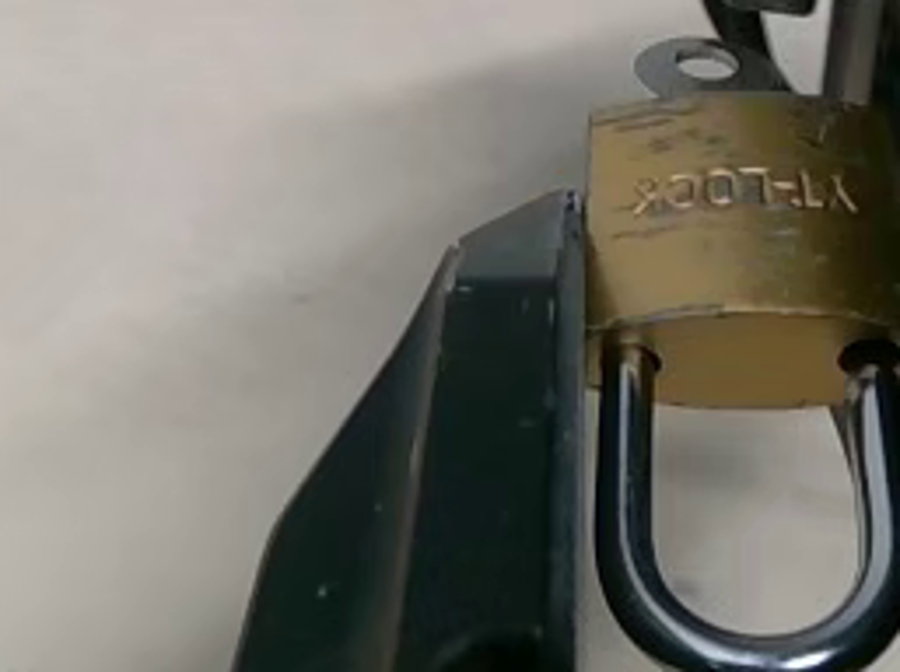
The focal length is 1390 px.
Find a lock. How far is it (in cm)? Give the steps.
Location: (747, 225)
Opposite edges: (748, 92), (756, 407)
Apparent size = √((756 − 748)² + (407 − 92)²) = 315 px
Real size ≈ 2.5 cm
Depth = focal length × real size / apparent size = 1390 × 2.5 / 315 = 11.0 cm
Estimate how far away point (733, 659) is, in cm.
8.4
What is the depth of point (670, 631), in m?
0.08
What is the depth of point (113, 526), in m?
0.19
